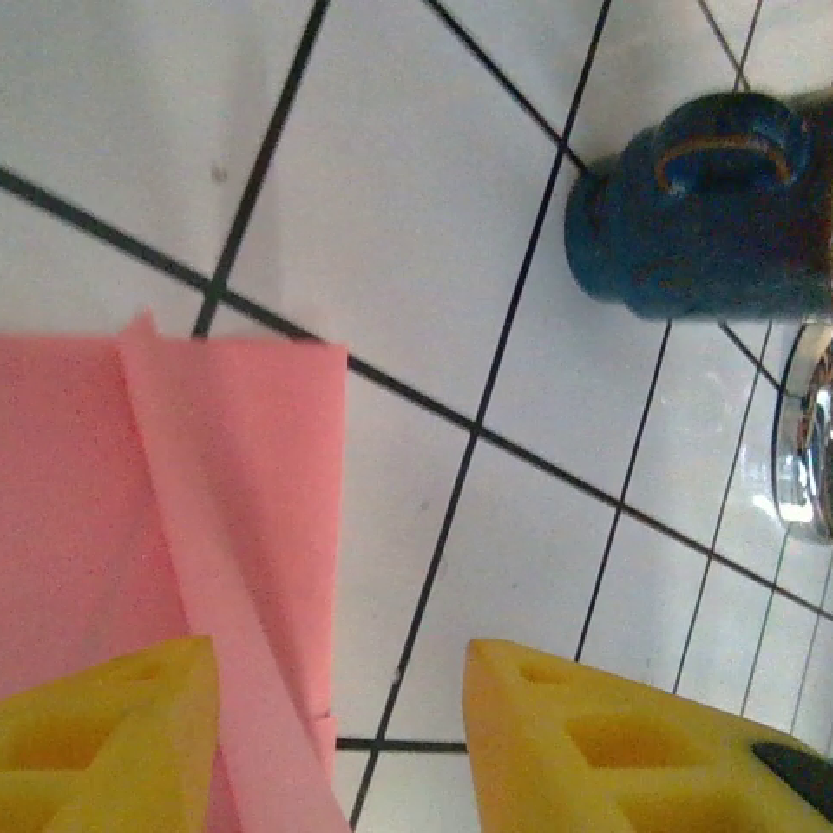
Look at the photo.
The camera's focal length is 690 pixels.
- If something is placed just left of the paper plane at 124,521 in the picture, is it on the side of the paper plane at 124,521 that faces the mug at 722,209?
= no
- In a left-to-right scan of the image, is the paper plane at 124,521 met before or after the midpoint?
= before
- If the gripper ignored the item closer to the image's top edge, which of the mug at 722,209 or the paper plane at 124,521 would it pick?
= the paper plane
